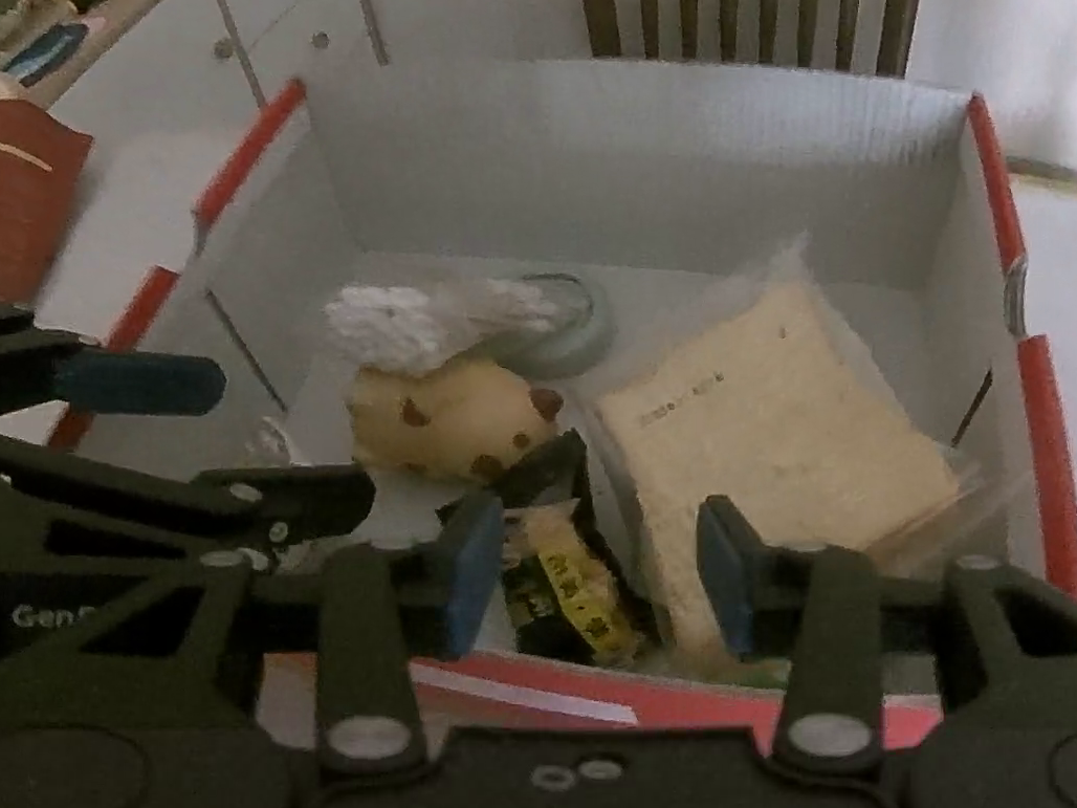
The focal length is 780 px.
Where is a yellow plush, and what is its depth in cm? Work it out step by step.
Position in the image: (464, 420)
Opposite edges: (350, 408), (555, 427)
Apparent size = √((555 − 350)² + (427 − 408)²) = 206 px
True size ≈ 7.4 cm
Distance from the camera = focal length × true size / apparent size = 780 × 7.4 / 206 = 28.0 cm
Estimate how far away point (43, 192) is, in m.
0.421
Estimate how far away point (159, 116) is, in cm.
69.1
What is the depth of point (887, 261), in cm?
32.1
